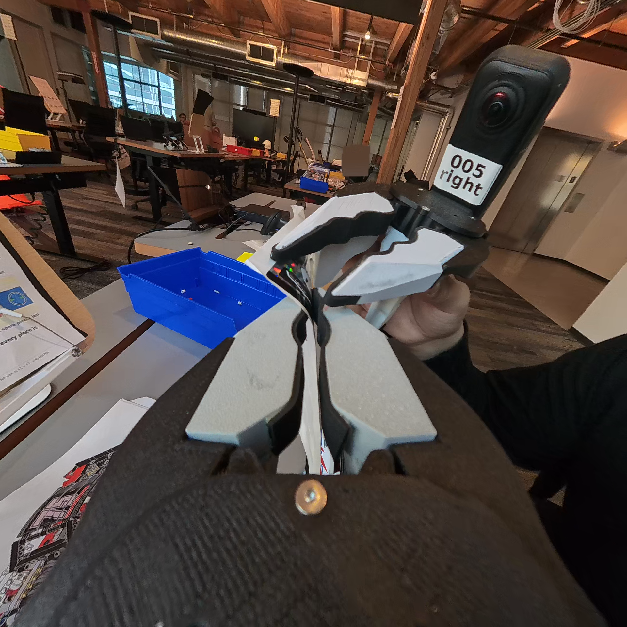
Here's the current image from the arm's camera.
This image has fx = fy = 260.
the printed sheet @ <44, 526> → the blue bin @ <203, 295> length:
49.7 cm.
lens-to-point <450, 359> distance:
28.6 cm.
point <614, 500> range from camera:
23.4 cm.
